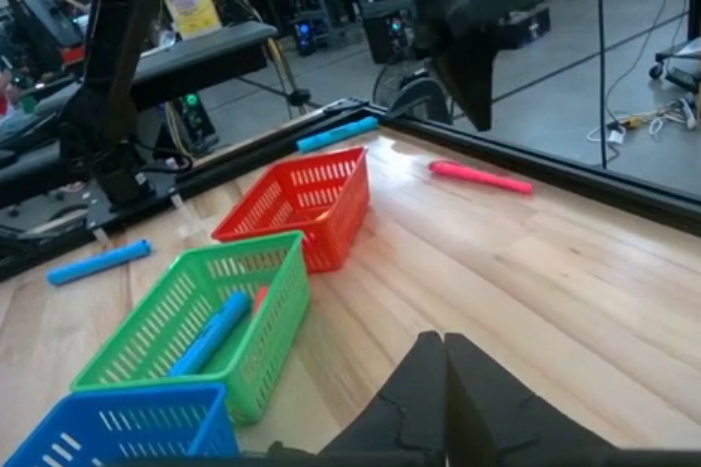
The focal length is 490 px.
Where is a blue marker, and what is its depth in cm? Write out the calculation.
Position in the image: (72, 271)
Opposite edges: (48, 279), (150, 245)
Size in pixels = √((150 - 48)² + (279 - 245)²) = 108 px
Actual size ≈ 12.4 cm
Distance = focal length · actual size / size in pixels = 490 · 12.4 / 108 = 56.3 cm
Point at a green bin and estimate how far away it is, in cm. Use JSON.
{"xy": [217, 270], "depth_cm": 40.8}
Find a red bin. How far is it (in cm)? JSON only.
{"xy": [307, 196], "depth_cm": 53.5}
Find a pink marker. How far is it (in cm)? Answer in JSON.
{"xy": [448, 169], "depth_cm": 52.4}
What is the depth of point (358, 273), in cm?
41.6
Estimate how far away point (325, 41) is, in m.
6.673
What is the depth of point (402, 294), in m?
0.376
